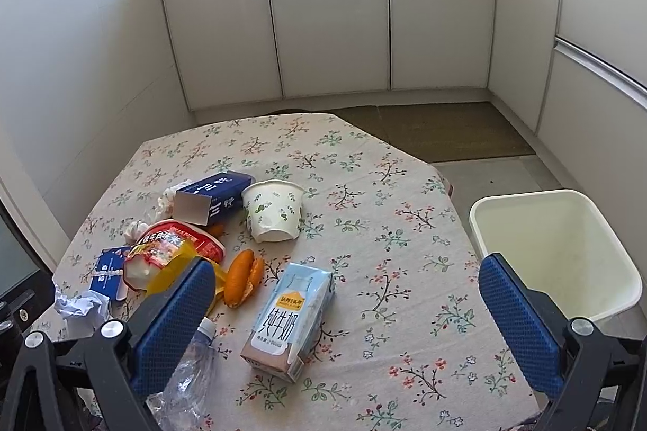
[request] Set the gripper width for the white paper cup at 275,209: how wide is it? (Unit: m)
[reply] 0.073 m.
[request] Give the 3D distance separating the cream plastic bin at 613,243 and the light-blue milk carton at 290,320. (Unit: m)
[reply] 0.433 m.
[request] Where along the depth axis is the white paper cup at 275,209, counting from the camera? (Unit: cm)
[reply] 39.9 cm.
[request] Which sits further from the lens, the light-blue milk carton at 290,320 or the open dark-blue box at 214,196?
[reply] The open dark-blue box.
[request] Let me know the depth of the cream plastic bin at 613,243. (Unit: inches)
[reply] 13.4 in.
